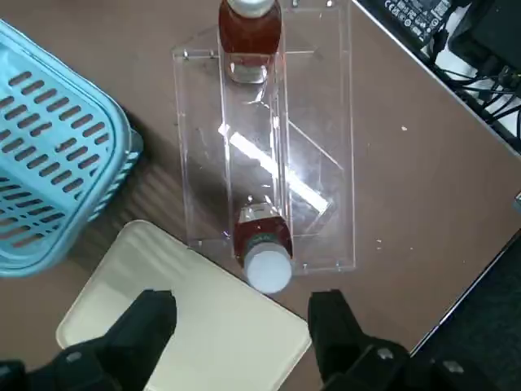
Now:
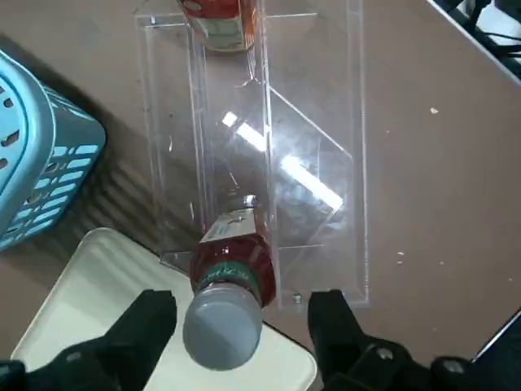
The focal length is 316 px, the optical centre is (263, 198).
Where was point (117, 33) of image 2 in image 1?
[155, 63]
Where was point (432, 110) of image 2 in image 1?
[403, 127]
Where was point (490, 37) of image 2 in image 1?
[446, 73]
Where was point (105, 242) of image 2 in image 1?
[140, 232]
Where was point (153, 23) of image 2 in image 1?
[185, 55]
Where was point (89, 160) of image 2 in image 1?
[131, 164]
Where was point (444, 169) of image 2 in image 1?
[412, 174]
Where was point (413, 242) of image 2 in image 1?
[389, 232]
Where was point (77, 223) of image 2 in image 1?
[116, 217]
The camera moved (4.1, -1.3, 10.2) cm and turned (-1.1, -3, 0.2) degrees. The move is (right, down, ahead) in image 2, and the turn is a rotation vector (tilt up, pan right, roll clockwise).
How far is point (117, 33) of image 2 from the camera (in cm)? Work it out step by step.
In image 1: (155, 63)
Lens distortion: small
With the camera's turn undone = (155, 63) rotated by (1.1, 3, -0.2) degrees = (172, 58)
Shift in x = 172 - 117 = 55 px
Pixels from centre = 172 - 263 = -91 px
Depth = (focal length * move right - pixels from centre * move ahead) / shift = (316 * 4.1 - (-91) * 10.2) / 55 = (1295.6 - (-928.2)) / 55 = 2223.8 / 55 = 40.4 cm
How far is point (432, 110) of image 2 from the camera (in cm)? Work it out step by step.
In image 1: (403, 127)
Lens distortion: small
With the camera's turn undone = (403, 127) rotated by (1.1, 3, -0.2) degrees = (424, 118)
Shift in x = 424 - 432 = -8 px, too small to triangulate
Depth ~ 41.6 cm
